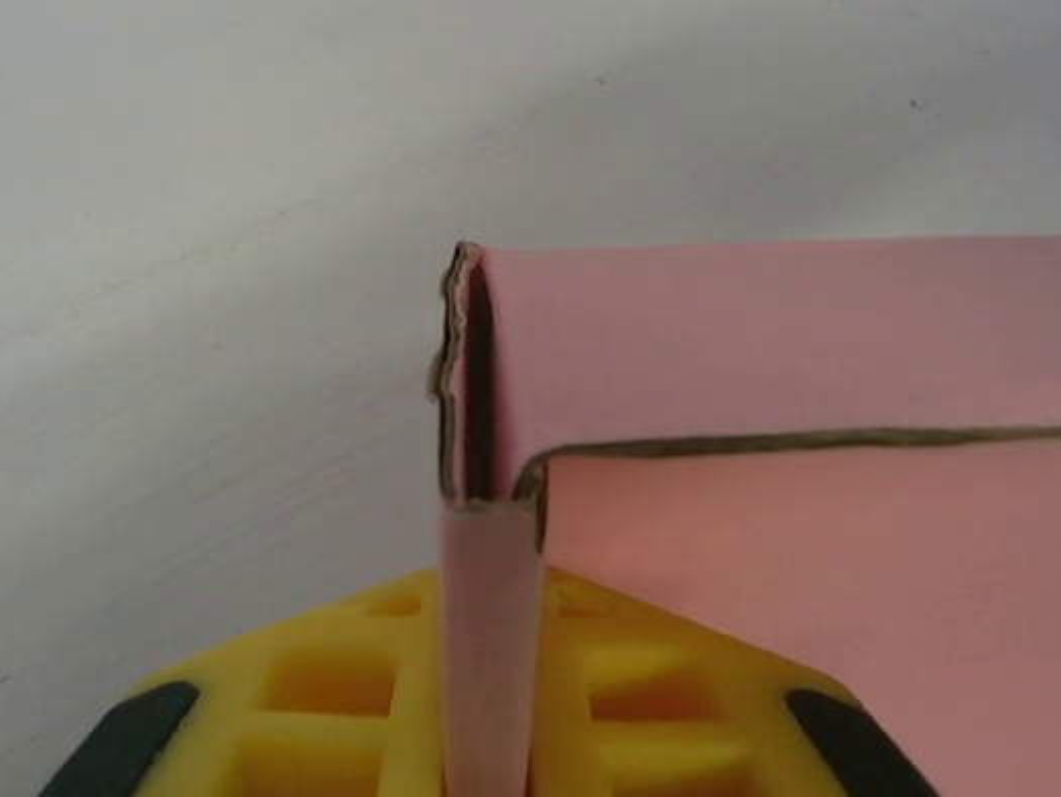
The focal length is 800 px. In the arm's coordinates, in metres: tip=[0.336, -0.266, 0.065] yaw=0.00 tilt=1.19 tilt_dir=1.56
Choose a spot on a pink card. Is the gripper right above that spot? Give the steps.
Pink card: pixel (490, 637)
Going straight down, the gripper lands at: (489, 731)
Gap right in the image ≈ -0.001 m
Gap up in the image ≈ -0.015 m (measured in the arm's xy plane; from this camera angle, the point appears above the landing spot)
Image right, in the arm's axes = (cos(yaw), sin(yaw)) = (cos(0.00), sin(0.00)) = (1.000, 0.000)
Image up, in the arm's axes = (-sin(yaw), cos(yaw)) = (0.000, 1.000)
Move = gap right × image right + gap up × image up = -0.001 × (1.000, 0.000) + (-0.015) × (0.000, 1.000) = (-0.001, -0.015) m
Target = tip + move = (0.336, -0.266) + (-0.001, -0.015) = (0.335, -0.281) m
Distance to move = √((-0.001)² + (-0.015)²) = 0.015 m
Lined up (within 0.02 m)? 0.015 < 0.02, so yes
